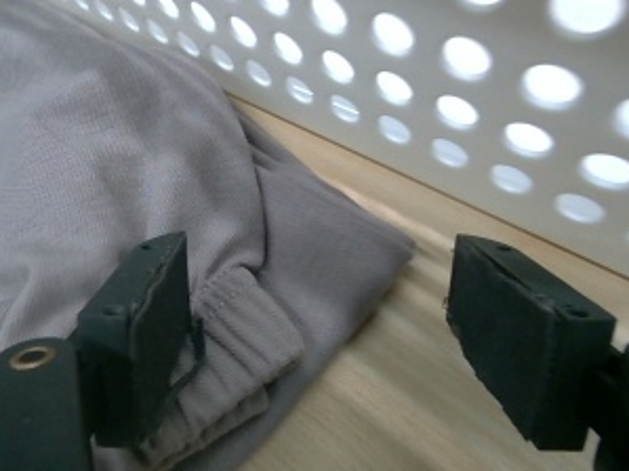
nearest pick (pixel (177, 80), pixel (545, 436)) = Pixel (545, 436).
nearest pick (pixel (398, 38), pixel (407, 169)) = Pixel (398, 38).
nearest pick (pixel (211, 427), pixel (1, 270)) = Pixel (211, 427).
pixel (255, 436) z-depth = 9.6 centimetres.
